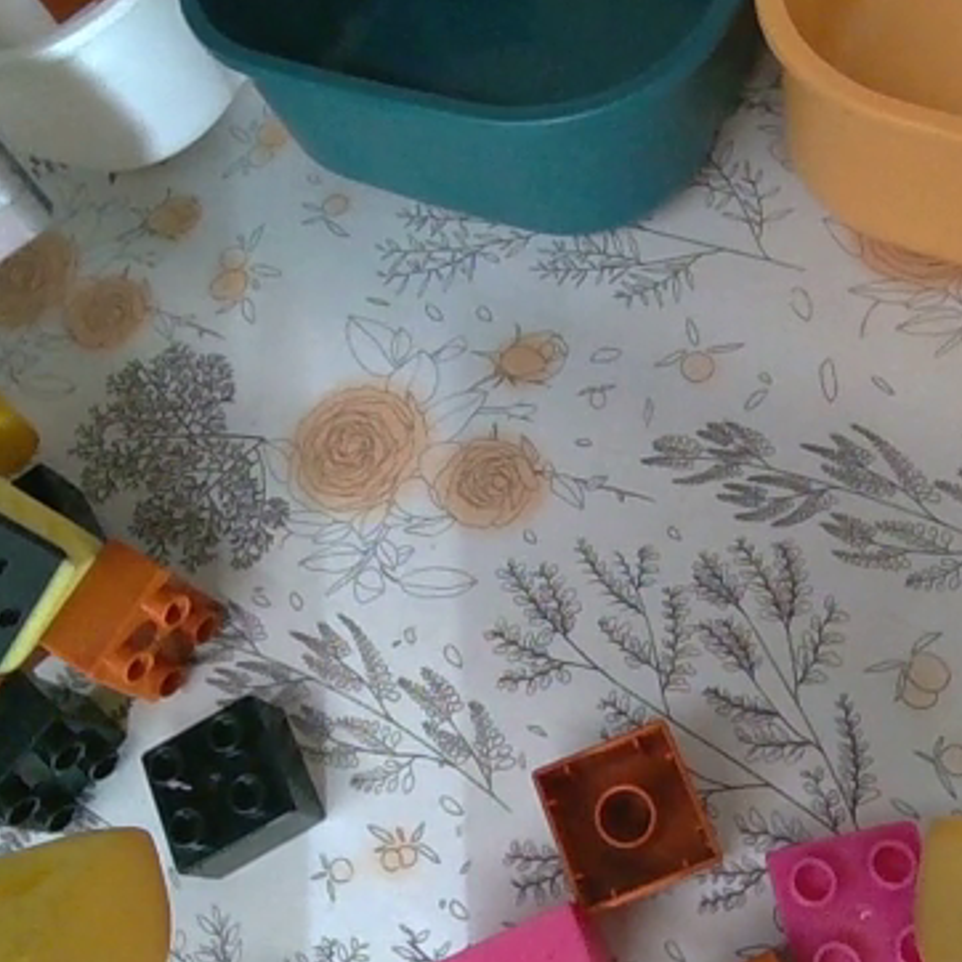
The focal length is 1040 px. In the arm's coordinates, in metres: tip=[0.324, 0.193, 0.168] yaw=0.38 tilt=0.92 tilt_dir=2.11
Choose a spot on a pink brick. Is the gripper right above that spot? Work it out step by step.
Pink brick: at (849, 886)
Going straight down, the gripper lands at: (676, 944)
Gap right in the image ≈ 0.037 m
Gap up in the image ≈ 0.009 m
Image right, in the arm's axes = (cos(yaw), sin(yaw)) = (cos(0.38), sin(0.38)) = (0.929, 0.371)
Image up, in the arm's axes = (-sin(yaw), cos(yaw)) = (-0.371, 0.929)
Move = gap right × image right + gap up × image up = 0.037 × (0.929, 0.371) + 0.009 × (-0.371, 0.929) = (0.031, 0.022) m
Target = tip + move = (0.324, 0.193) + (0.031, 0.022) = (0.355, 0.215) m
Distance to move = √(0.031² + 0.022²) = 0.038 m
Lined up (within 0.02 m)? 0.038 ≥ 0.02, so no
